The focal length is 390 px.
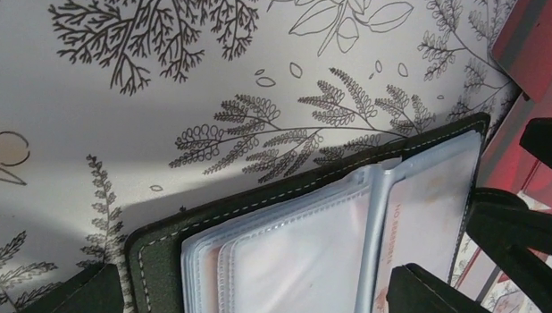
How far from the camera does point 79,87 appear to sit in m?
0.076

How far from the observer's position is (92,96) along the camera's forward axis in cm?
7.8

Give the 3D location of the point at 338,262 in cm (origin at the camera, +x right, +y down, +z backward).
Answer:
(2.1, 3.5, -13.1)

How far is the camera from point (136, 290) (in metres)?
0.095

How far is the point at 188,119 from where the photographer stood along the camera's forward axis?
0.306 feet

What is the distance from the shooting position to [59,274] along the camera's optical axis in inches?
3.43

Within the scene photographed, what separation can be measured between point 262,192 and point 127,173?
3.9 centimetres

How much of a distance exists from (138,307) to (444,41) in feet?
0.439

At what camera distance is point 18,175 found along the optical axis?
75 mm

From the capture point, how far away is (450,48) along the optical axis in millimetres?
148

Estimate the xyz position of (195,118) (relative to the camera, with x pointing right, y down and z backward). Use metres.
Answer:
(-0.020, -0.009, -0.094)

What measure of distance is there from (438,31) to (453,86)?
2.7 cm

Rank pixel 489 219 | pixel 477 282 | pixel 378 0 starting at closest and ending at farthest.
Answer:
pixel 378 0, pixel 489 219, pixel 477 282

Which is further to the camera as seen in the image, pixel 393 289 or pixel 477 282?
pixel 477 282

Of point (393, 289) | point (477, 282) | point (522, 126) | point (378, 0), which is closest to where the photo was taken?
point (393, 289)

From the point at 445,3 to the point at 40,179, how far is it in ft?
0.446

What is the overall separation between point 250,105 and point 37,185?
53mm

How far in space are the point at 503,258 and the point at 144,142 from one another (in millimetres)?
135

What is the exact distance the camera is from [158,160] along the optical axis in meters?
0.092

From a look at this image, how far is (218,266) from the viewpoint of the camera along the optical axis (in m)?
0.100

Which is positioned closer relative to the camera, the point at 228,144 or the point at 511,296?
the point at 228,144

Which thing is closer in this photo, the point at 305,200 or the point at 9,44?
the point at 9,44

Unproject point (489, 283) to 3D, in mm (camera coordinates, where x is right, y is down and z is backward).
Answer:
(138, 82, -262)
